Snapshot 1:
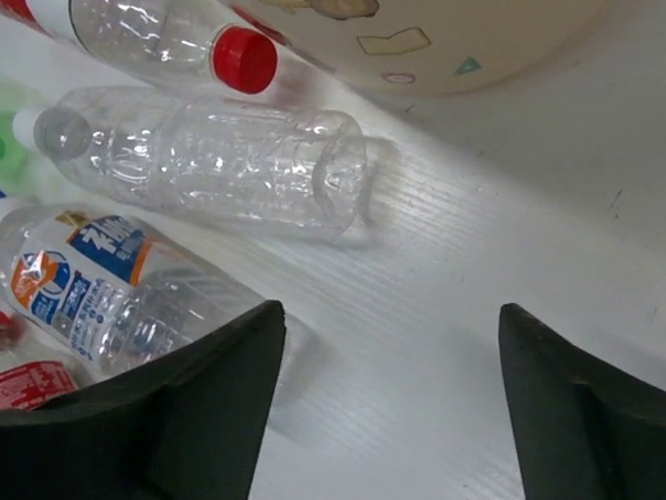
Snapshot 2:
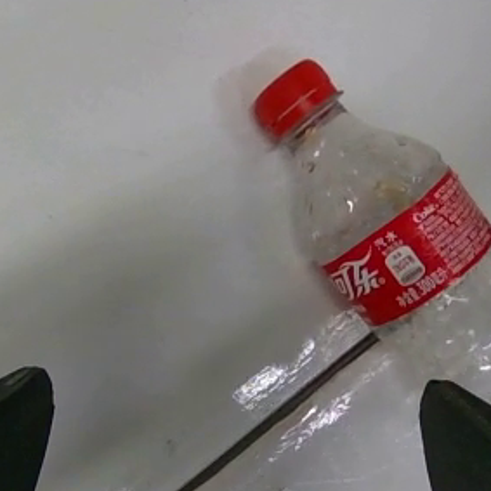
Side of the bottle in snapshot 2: right.
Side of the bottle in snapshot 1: left.
